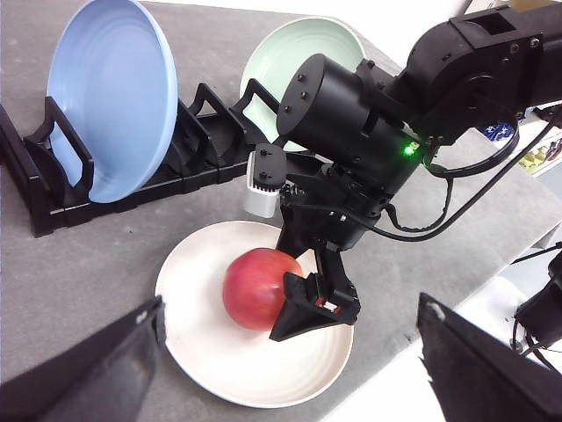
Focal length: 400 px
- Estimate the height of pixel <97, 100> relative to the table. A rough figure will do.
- 7 centimeters
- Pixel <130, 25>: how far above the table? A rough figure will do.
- 16 centimeters
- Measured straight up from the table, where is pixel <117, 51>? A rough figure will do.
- 13 centimeters
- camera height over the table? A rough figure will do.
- 36 centimeters
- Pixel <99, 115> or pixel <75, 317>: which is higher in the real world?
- pixel <99, 115>
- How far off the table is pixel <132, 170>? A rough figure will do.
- 7 centimeters
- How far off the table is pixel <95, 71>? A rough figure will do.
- 9 centimeters
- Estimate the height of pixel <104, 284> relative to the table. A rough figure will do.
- 0 centimeters
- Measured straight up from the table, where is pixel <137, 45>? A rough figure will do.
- 15 centimeters
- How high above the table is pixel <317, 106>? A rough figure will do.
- 24 centimeters
